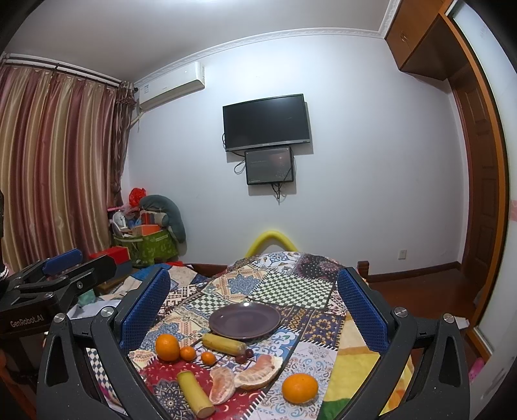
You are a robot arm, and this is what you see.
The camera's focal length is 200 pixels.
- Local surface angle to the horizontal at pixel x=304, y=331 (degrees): 0°
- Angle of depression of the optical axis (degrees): 6°
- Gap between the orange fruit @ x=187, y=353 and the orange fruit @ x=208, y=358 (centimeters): 1.4 centimetres
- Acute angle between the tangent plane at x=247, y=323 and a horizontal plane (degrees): 4°
